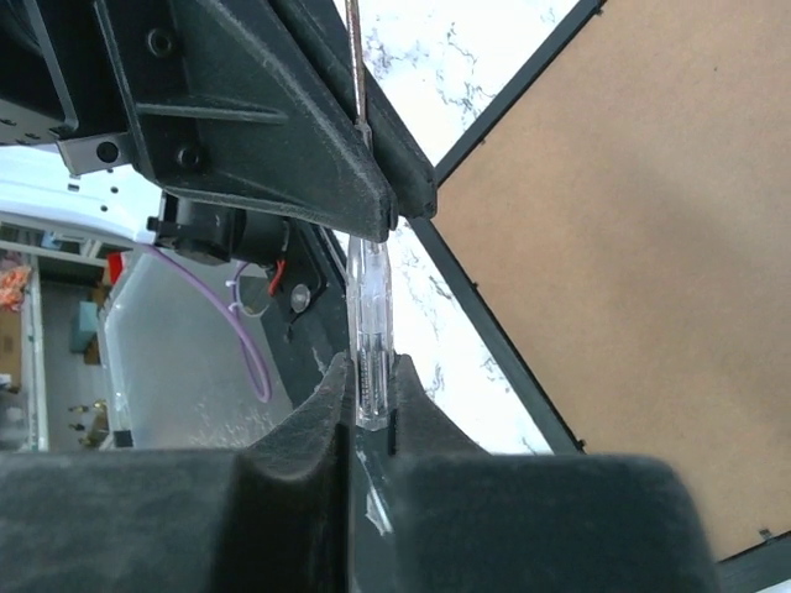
[request] How big is the sideways gap from the hand to the brown backing board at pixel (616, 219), and which way? Round it.
[reply] right 6 inches
[request] Project the fingertip-to-brown backing board vector onto the approach axis: how long is it? Round it.
[reply] 6 inches
[request] Is the screwdriver positioned less than 2 inches from the arm's fingertips? Reply YES or NO.
[reply] YES
